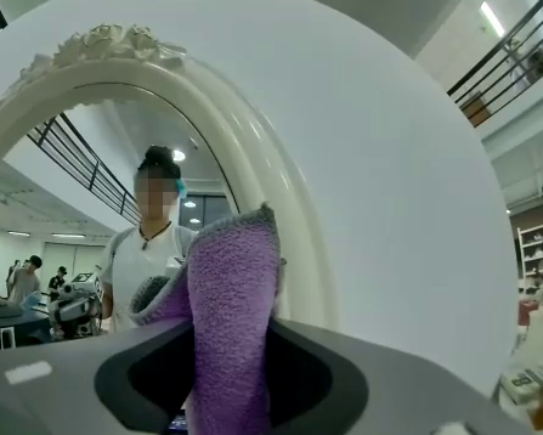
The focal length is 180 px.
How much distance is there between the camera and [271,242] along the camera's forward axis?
10.3 centimetres

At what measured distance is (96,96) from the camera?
15.5cm

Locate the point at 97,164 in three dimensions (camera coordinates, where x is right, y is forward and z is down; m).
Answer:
(-3.658, 2.838, -1.243)

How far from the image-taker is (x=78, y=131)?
2.10 meters

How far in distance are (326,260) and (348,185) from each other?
0.07 metres

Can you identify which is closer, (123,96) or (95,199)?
(123,96)

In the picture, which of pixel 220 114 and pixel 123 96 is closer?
pixel 220 114

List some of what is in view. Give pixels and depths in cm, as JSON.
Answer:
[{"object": "purple cloth", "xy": [231, 325], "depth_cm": 8.2}]

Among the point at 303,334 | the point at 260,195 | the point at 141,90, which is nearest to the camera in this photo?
the point at 303,334

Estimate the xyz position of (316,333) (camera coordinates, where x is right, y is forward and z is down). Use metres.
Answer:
(0.024, 0.082, 0.056)

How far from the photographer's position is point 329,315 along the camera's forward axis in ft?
0.38

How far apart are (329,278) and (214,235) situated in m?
0.08

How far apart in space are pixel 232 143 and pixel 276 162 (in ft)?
0.11

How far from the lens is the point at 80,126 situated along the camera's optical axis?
7.029 feet

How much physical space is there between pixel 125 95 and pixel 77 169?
3.99m

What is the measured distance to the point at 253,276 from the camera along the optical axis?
0.09 meters

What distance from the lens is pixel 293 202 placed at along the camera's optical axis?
128 mm

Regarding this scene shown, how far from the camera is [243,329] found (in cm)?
8.3
